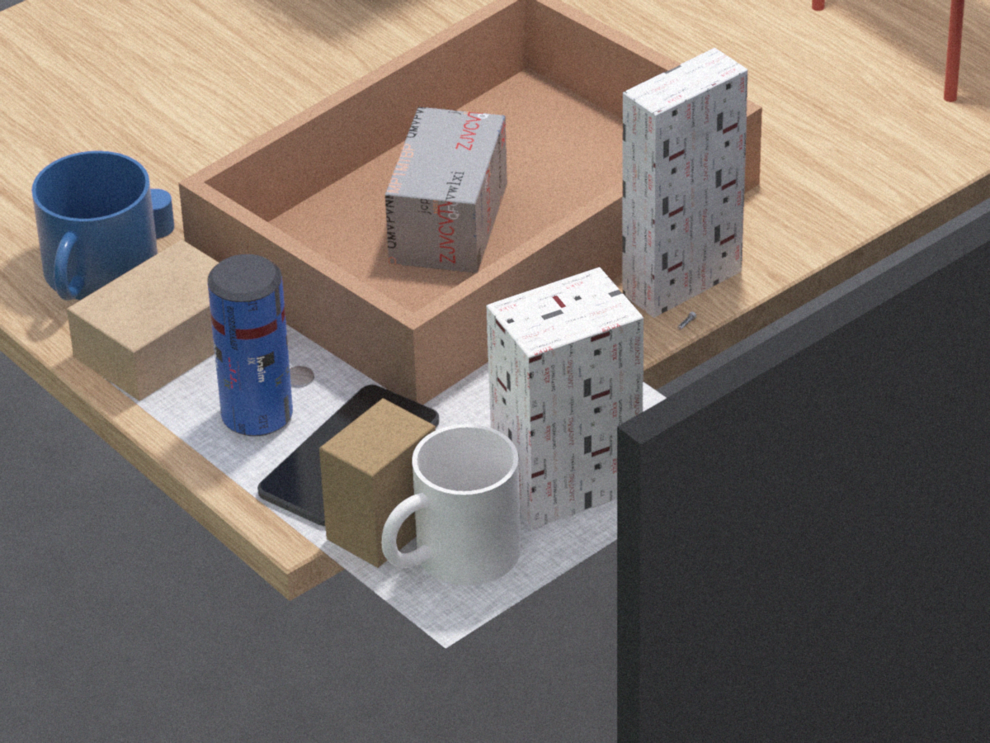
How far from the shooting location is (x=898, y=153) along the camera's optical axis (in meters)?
2.66

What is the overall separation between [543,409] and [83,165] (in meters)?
0.50

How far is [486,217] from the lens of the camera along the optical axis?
2563 millimetres

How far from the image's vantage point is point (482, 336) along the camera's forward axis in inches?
96.62

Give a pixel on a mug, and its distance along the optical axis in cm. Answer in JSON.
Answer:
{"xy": [92, 220], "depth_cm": 249.3}

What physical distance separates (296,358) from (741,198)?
35.8 centimetres

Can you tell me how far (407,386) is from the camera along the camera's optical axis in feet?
7.97

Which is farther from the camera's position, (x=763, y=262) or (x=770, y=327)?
(x=770, y=327)

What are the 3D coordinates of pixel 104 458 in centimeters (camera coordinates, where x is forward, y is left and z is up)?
(377.9, 44.7, -10.0)

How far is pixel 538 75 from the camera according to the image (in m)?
2.75

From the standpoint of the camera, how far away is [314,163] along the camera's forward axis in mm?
2618

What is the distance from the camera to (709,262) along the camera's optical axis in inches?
99.16

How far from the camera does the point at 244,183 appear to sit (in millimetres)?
2567

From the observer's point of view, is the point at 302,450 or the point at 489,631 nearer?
the point at 302,450

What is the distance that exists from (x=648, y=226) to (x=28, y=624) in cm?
132.9

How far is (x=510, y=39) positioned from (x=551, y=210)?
0.625 feet

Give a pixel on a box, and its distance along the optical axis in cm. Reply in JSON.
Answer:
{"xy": [370, 479], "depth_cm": 225.2}

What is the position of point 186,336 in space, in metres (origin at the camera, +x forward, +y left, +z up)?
(2.455, 0.230, 0.026)

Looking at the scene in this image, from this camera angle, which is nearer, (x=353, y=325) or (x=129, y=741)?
(x=353, y=325)
